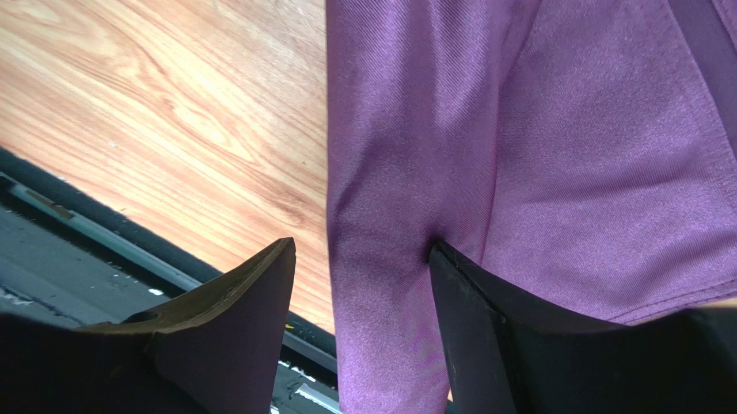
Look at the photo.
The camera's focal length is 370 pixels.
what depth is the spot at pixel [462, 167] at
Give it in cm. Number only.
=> 13.4
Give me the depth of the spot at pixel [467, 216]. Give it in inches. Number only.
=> 5.6
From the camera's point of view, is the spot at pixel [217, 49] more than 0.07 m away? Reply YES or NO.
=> YES
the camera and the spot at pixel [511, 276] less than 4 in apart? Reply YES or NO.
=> NO
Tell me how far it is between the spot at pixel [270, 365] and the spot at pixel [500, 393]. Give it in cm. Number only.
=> 7.0
